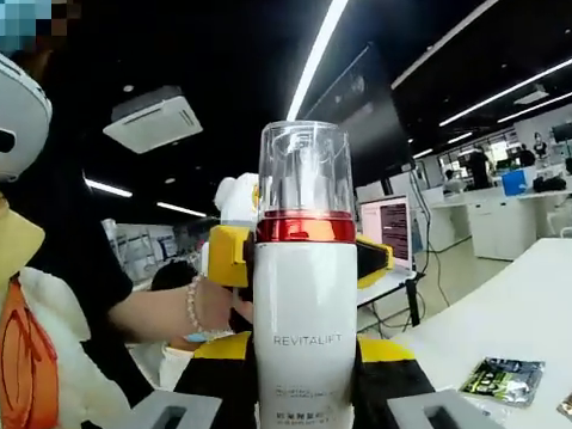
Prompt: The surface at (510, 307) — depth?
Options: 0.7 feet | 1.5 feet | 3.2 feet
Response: 1.5 feet

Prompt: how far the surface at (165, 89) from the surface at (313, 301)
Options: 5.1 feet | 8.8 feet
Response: 8.8 feet

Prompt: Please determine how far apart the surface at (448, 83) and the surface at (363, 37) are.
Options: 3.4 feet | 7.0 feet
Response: 7.0 feet

